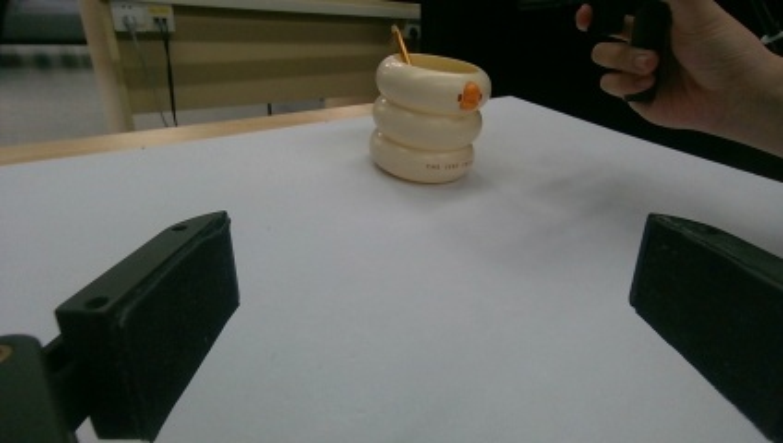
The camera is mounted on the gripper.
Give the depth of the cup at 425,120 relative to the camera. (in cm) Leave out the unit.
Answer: 33.9
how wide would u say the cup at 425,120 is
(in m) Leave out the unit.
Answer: 0.098
